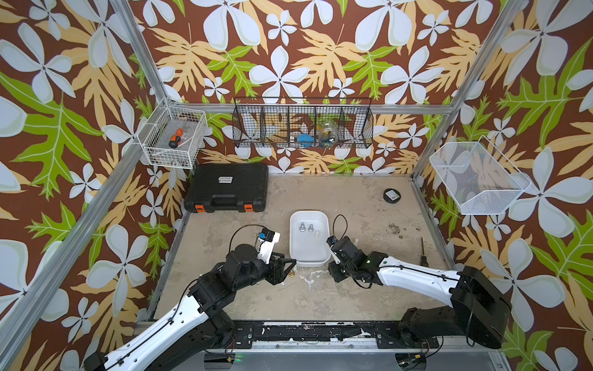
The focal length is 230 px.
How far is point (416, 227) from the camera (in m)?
1.031
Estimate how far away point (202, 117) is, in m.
0.927
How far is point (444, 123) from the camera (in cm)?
100.2
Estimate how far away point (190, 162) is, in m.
0.810
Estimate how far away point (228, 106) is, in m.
0.942
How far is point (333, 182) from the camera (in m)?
1.215
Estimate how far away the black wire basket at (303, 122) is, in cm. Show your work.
Edge pixels: (303, 98), (303, 147)
Physical size ≈ 20.9 cm
Size in the image = 147 − 98 = 49 px
Distance from the camera = focal length × physical size ÷ size in the image = 230 × 20.9 ÷ 49 = 98.1 cm
